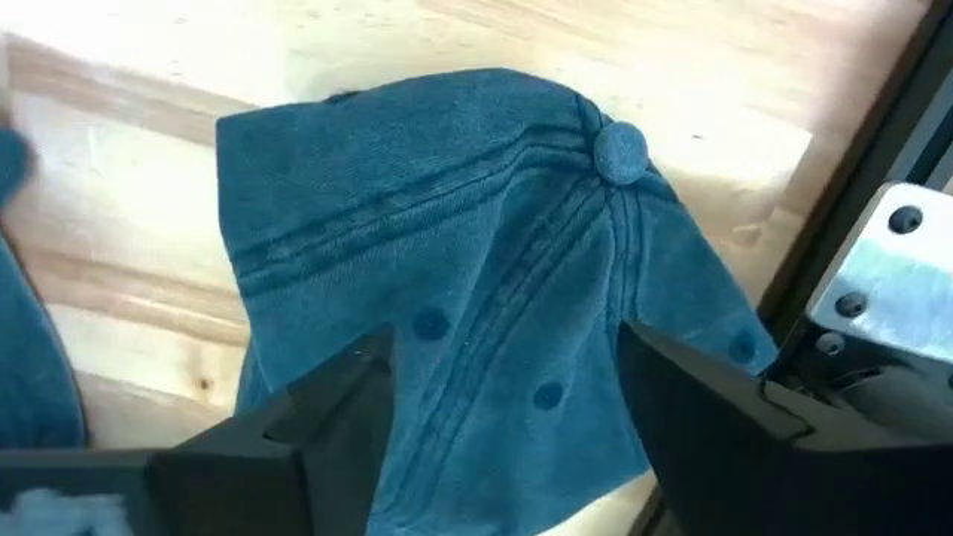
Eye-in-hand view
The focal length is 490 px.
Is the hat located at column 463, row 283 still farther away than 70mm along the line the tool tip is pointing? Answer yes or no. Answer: No.
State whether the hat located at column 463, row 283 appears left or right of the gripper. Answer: Left.
